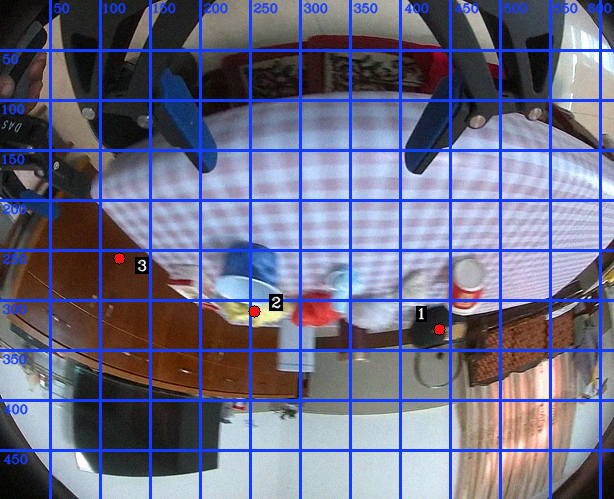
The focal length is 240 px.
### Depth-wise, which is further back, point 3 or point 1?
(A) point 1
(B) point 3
B

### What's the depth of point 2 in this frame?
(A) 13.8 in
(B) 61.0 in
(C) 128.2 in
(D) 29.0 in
A

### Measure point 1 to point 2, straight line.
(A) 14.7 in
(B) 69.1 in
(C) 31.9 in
A

